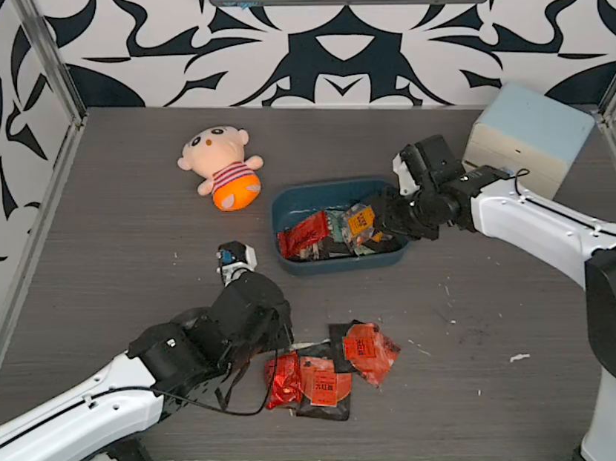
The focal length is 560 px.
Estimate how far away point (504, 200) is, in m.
0.645
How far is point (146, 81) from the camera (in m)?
1.202
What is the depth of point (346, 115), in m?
1.236
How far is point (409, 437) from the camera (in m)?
0.810
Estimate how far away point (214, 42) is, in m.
1.141
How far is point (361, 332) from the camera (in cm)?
90.1
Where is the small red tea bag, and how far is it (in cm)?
(301, 241), 98.4 cm
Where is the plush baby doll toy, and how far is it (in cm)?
(217, 153), 104.7 cm
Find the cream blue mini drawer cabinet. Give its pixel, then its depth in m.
(542, 136), 1.007 m
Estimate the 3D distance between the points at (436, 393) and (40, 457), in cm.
57.8
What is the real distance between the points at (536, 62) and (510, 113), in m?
0.245
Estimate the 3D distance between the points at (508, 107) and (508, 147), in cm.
7.2
